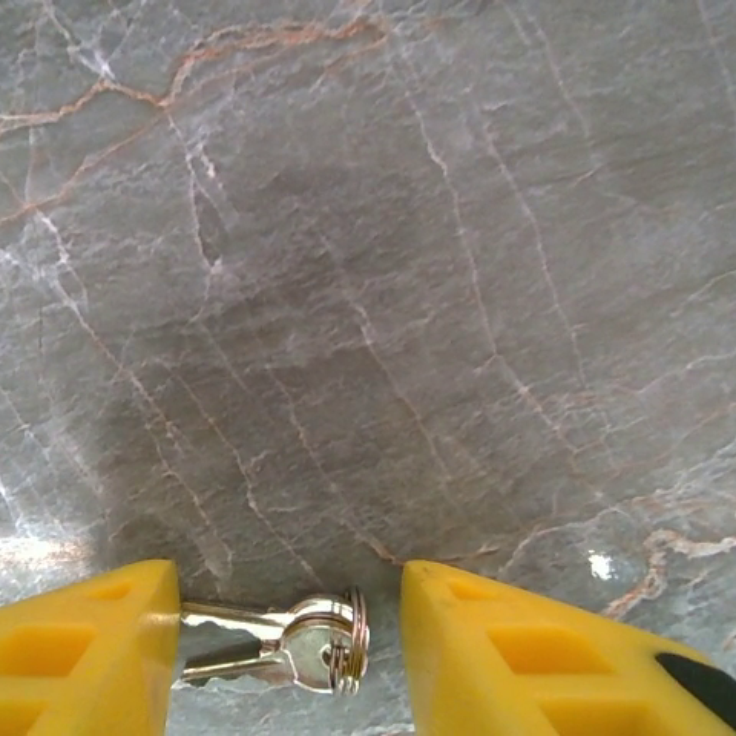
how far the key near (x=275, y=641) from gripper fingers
Roughly 1.0cm

